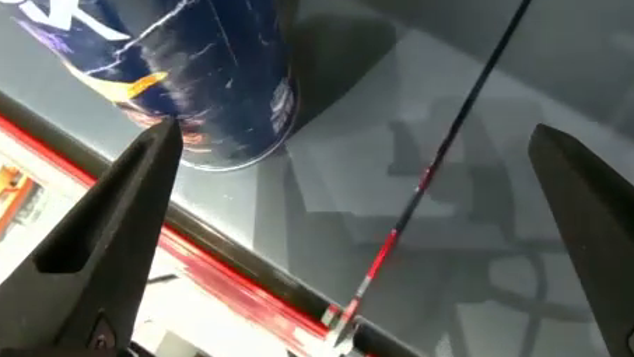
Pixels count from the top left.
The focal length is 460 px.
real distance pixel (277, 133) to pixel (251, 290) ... 0.068 metres
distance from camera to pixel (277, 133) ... 0.194 metres
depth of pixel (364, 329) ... 0.193 metres
